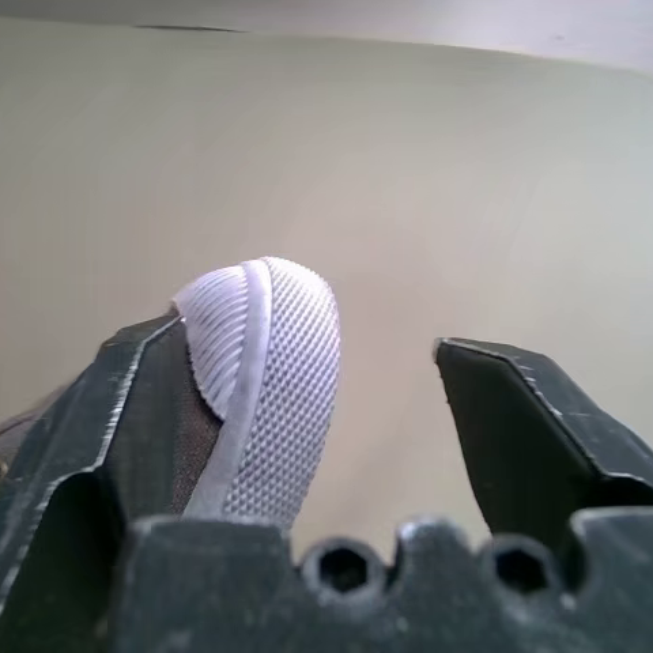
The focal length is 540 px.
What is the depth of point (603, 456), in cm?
6.1
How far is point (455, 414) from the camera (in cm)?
9.9
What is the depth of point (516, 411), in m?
0.074
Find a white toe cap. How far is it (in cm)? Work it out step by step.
Location: (267, 367)
Endpoints: (202, 397), (335, 391)
Span in the image = sqrt((335 - 202)^2 + (397 - 391)^2) = 133 px
Actual span: about 2.6 cm
Depth = focal length * actual span / span in the image = 540 * 2.6 / 133 = 10.6 cm
